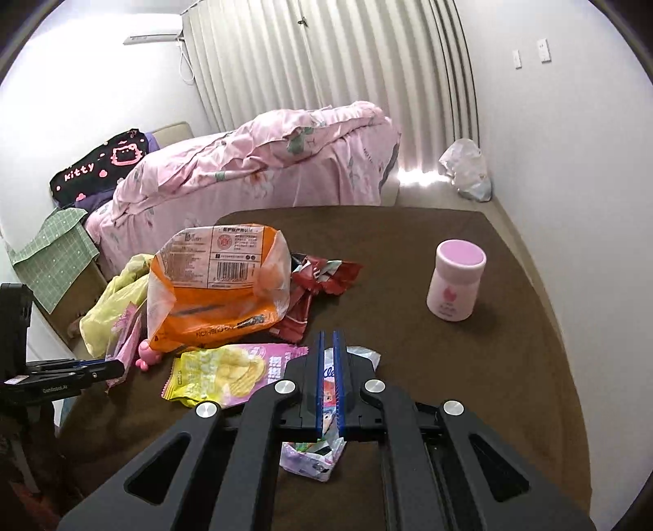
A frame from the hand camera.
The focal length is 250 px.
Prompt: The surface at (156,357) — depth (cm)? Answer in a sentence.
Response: The z-distance from the camera to the surface at (156,357) is 21.1 cm.

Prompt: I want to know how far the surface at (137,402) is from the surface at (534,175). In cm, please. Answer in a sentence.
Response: Between the surface at (137,402) and the surface at (534,175), the distance is 138.8 cm.

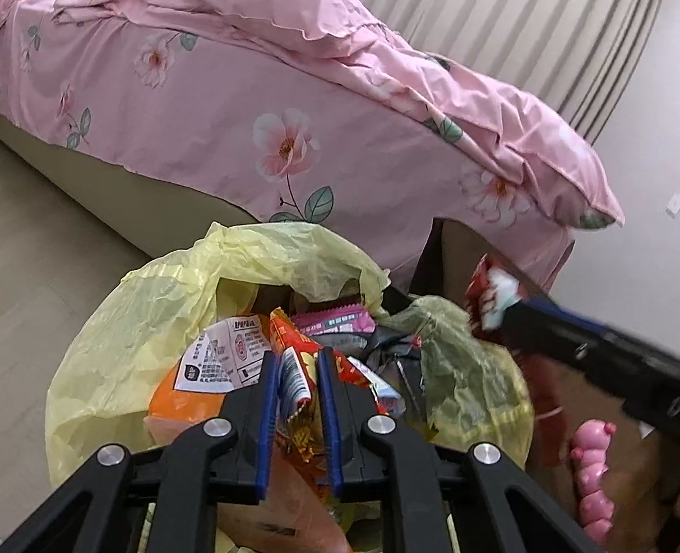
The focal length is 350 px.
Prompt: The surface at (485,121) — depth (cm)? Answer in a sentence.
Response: The z-distance from the camera to the surface at (485,121) is 41.1 cm.

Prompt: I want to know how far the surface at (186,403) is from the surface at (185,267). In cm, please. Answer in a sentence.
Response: Between the surface at (186,403) and the surface at (185,267), the distance is 7.5 cm.

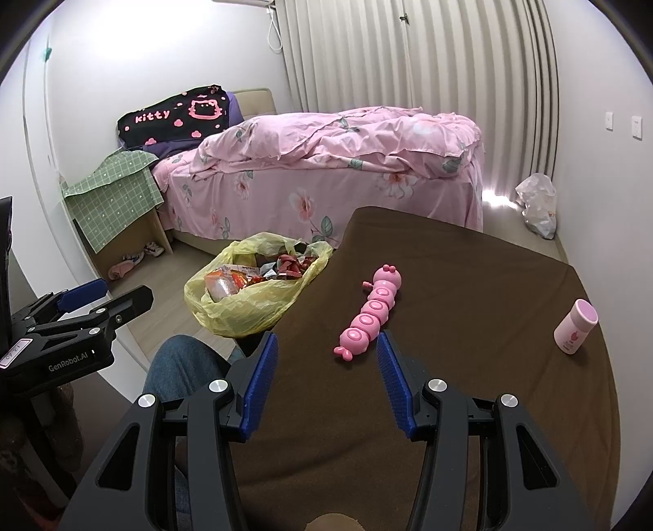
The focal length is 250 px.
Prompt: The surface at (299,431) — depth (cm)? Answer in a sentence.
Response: The z-distance from the camera to the surface at (299,431) is 20.1 cm.

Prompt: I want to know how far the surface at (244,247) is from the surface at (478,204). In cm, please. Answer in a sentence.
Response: Between the surface at (244,247) and the surface at (478,204), the distance is 58.5 cm.

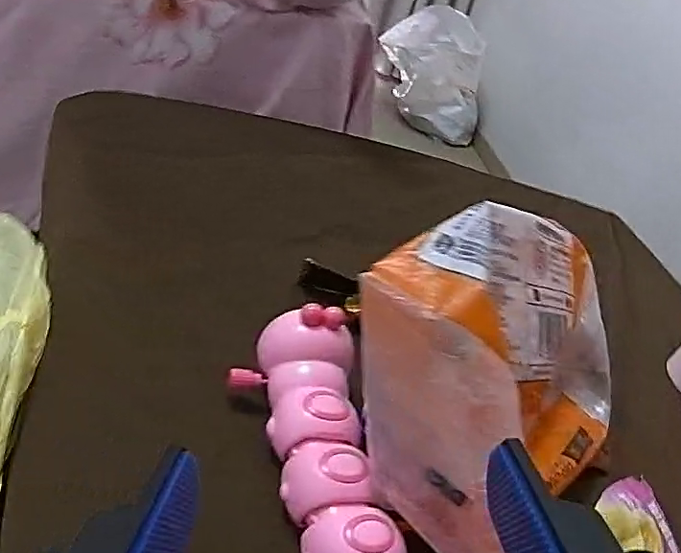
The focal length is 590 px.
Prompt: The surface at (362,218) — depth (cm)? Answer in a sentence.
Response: The z-distance from the camera to the surface at (362,218) is 37.9 cm.

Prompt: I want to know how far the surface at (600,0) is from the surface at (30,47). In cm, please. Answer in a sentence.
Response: Between the surface at (600,0) and the surface at (30,47), the distance is 139.1 cm.

